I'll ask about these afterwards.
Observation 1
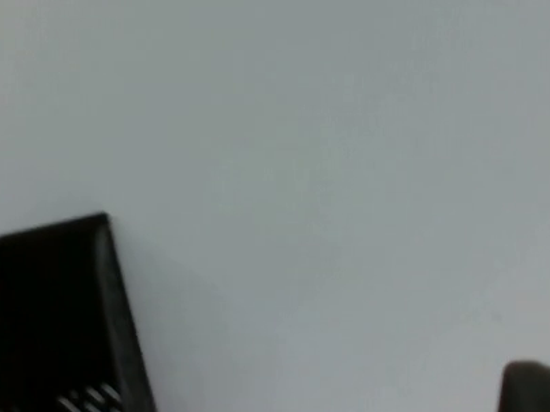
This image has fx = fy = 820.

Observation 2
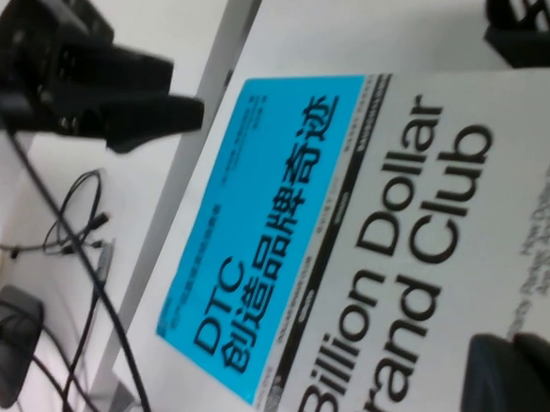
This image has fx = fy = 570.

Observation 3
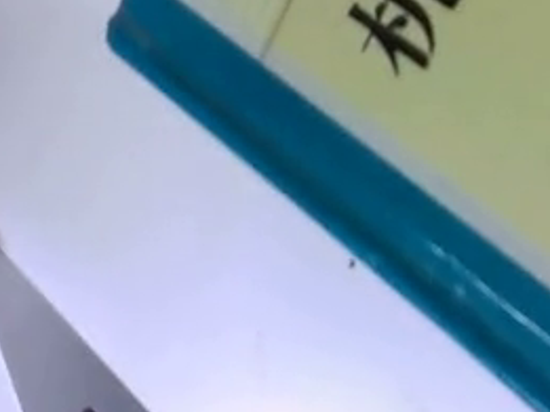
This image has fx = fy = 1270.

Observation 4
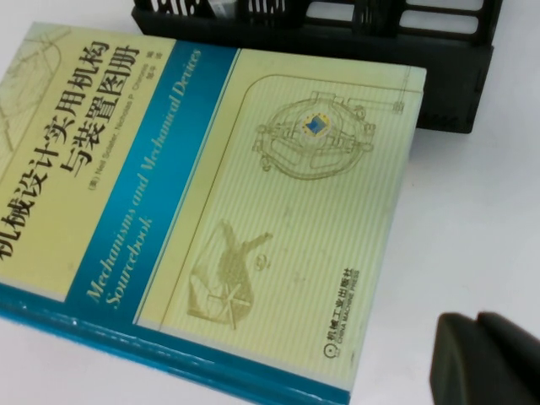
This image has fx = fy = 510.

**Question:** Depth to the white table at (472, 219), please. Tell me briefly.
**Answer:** About 35.4 centimetres from the camera.

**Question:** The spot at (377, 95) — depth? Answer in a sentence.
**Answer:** It's roughly 27.9 centimetres from the lens.

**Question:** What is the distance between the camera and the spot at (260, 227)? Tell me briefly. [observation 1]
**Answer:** 62.0 centimetres.

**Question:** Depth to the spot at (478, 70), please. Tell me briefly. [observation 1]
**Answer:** Roughly 61.4 centimetres from the viewpoint.

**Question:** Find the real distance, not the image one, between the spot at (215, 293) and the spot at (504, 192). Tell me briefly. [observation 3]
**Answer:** 20.7 centimetres

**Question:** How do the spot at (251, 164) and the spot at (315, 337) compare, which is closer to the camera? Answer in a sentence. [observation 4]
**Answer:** The nearer one is the spot at (315, 337).

